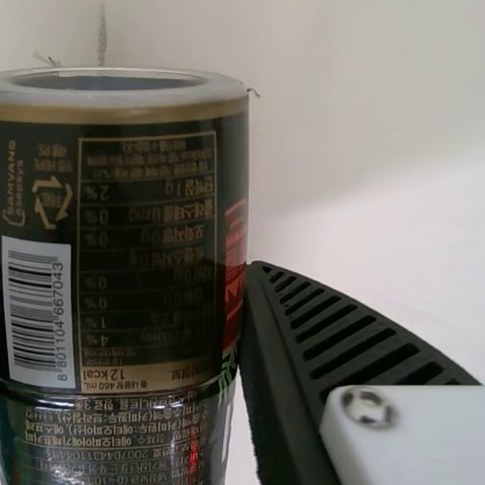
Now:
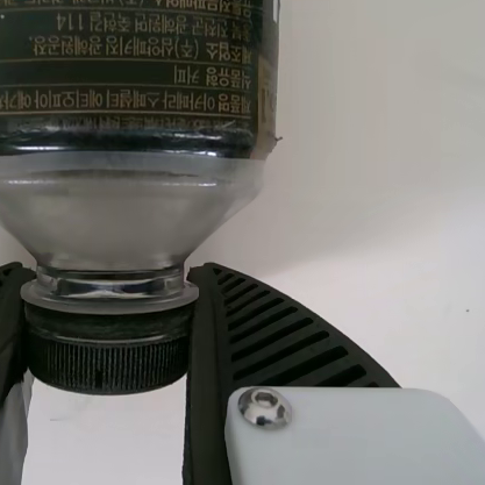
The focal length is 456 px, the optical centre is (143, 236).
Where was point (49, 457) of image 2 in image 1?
out of view
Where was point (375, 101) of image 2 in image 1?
hidden
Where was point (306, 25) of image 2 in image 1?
hidden
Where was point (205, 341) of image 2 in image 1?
on the gripper
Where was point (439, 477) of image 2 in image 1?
out of view
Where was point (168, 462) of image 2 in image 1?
out of view
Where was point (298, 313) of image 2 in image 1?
on the gripper
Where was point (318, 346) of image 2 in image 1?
on the gripper
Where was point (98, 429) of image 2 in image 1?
out of view
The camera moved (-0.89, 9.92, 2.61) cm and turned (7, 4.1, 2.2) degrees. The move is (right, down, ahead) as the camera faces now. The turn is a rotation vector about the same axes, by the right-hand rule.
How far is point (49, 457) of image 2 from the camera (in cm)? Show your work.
Same point in image 1: out of view, so can't triangulate
Depth ~ 14.8 cm
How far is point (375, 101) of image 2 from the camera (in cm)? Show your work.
Same point in image 1: hidden, so can't triangulate
Depth ~ 14.4 cm
